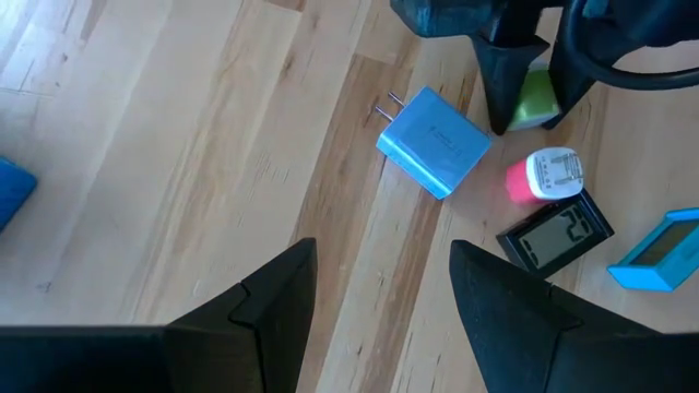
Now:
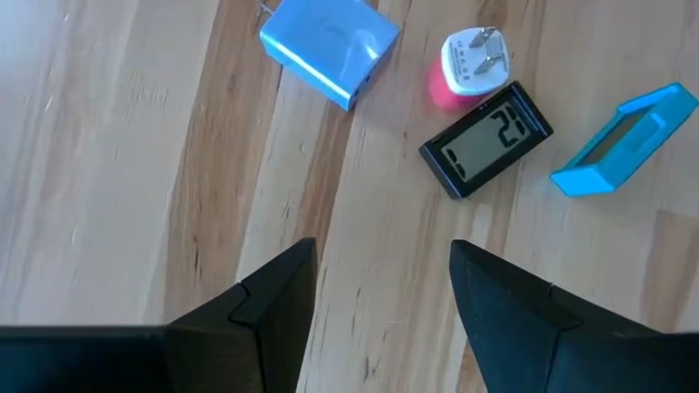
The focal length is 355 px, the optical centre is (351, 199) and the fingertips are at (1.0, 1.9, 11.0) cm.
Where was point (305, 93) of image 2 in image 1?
[403, 182]
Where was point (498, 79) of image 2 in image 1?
[575, 189]
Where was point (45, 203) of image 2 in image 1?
[175, 257]
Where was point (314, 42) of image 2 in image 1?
[423, 144]
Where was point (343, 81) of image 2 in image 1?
[443, 177]
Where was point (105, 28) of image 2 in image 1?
[243, 115]
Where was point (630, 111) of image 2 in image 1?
[677, 220]
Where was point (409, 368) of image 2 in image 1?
out of view
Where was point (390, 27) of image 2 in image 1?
[487, 141]
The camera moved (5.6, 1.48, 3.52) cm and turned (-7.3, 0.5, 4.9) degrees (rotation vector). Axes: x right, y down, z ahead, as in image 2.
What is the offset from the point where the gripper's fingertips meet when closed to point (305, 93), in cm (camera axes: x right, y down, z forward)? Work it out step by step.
Match in image 1: (403, 182)
Lens distortion: small
With the camera's turn undone = (403, 182) rotated by (7.3, -0.5, -4.9) degrees = (397, 132)
Disparity in x = 397 − 305 = 92 px
Pixels from centre = 397 − 351 = 46 px
Depth = (focal length × move right − pixels from centre × move ahead) / disparity = (355 × 5.6 − 46 × 3.52) / 92 = (1988 − 161.92) / 92 = 1826.08 / 92 = 19.8 cm
Right of the camera = (x − centre x) × depth / focal length = (305 − 351) × 19.8 / 355 = -2.6 cm
Down from the camera = (y − centre y) × depth / focal length = (93 − 199) × 19.8 / 355 = -5.9 cm
Offset = (right, down, depth) − fingertips = (-2.6, -5.9, 19.8) − (1.0, 1.9, 11.0) = (-3.6, -7.8, 8.8) cm
Between the fingers? no
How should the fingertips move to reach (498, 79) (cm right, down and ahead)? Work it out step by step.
Match in image 1: (575, 189)
Lens distortion: small
With the camera's turn undone = (575, 189) rotated by (7.3, -0.5, -4.9) degrees = (570, 124)
Disparity in x = 570 − 498 = 72 px
Pixels from centre = 570 − 351 = 219 px
Depth = (focal length × move right − pixels from centre × move ahead) / disparity = (355 × 5.6 − 219 × 3.52) / 72 = (1988 − 770.88) / 72 = 1217.12 / 72 = 16.9 cm
Right of the camera = (x − centre x) × depth / focal length = (498 − 351) × 16.9 / 355 = 7.0 cm
Down from the camera = (y − centre y) × depth / focal length = (79 − 199) × 16.9 / 355 = -5.7 cm
Offset = (right, down, depth) − fingertips = (7.0, -5.7, 16.9) − (1.0, 1.9, 11.0) = (6.0, -7.6, 5.9) cm
Between the fingers? no
